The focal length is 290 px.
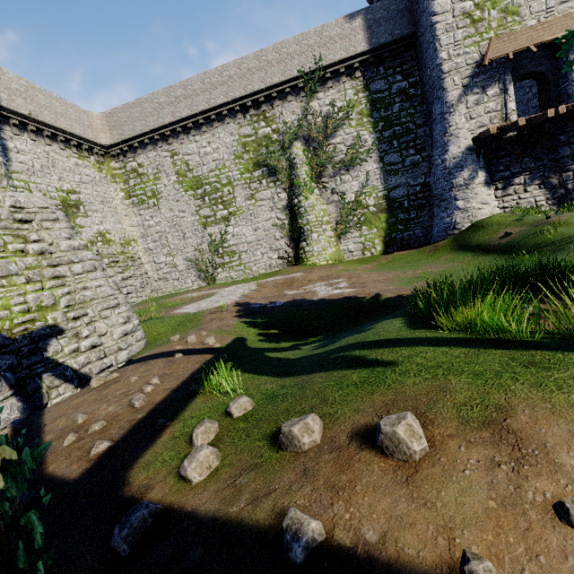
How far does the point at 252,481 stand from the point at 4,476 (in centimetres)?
139

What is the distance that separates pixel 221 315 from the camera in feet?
38.5

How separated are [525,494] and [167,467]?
269 centimetres

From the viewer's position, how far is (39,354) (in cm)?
720

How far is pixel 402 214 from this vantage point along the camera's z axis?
2134 cm

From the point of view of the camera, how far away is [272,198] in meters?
22.8

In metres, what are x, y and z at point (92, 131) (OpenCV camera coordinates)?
(-15.36, -12.31, 22.70)

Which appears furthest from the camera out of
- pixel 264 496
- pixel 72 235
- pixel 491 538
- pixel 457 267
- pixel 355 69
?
pixel 355 69

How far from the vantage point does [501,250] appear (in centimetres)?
1252

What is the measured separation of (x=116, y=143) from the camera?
77.4ft

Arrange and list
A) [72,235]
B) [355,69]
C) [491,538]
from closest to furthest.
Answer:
1. [491,538]
2. [72,235]
3. [355,69]

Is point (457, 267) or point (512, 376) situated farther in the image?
point (457, 267)

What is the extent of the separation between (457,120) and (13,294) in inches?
871

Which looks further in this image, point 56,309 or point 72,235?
point 72,235

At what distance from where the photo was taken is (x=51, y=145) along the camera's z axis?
19328 mm

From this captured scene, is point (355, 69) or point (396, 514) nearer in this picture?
point (396, 514)

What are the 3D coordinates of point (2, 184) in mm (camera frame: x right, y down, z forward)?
(-8271, -2983, 8336)

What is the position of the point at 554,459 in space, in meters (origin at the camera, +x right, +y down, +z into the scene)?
(1.35, 0.87, 1.45)

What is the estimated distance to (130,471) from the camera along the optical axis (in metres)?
2.79

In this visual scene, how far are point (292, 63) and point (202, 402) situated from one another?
78.8 ft

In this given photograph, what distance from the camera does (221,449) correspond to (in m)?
2.64

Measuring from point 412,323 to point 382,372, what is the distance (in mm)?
2096

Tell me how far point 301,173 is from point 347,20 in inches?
402
